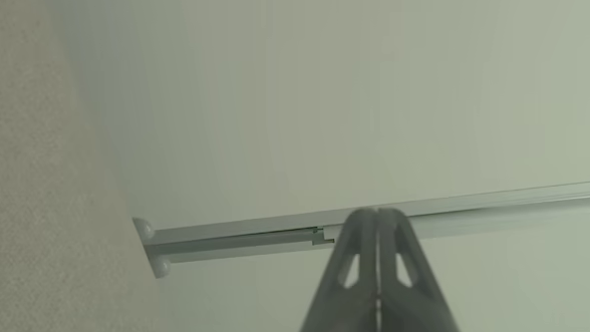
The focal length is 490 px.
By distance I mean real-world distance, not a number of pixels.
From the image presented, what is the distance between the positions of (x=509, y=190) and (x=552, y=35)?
23.5 centimetres

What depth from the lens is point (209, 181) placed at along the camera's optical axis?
0.713 metres

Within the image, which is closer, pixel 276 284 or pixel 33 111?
pixel 33 111

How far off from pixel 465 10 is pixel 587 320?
62.2cm

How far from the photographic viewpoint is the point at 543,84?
623 mm

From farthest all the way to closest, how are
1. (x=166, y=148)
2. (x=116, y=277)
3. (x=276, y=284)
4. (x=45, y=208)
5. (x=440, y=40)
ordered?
(x=276, y=284)
(x=166, y=148)
(x=440, y=40)
(x=116, y=277)
(x=45, y=208)

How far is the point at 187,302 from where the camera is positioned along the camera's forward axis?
820mm

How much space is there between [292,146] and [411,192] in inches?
7.40

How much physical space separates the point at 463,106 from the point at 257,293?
1.438 feet

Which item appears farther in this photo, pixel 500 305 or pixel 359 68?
pixel 500 305

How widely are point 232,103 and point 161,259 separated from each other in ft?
0.927

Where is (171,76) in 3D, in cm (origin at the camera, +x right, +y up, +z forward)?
(-14.8, 10.9, 64.2)

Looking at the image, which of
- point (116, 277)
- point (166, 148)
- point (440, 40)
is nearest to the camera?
point (116, 277)

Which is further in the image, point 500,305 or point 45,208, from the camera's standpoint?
point 500,305

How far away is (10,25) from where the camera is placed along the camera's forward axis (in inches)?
11.46

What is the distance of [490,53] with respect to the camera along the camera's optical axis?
0.608 metres

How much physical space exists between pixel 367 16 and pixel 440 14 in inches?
3.57

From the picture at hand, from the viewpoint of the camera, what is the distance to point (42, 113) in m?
0.309

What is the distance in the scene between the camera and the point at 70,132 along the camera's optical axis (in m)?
0.337

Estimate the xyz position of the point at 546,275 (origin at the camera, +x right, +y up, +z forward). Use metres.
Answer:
(0.427, -0.187, 0.771)

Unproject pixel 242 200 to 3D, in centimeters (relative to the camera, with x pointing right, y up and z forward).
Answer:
(-7.3, -5.0, 72.7)

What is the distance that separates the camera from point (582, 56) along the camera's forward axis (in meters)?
0.600

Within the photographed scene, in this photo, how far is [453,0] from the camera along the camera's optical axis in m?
0.580
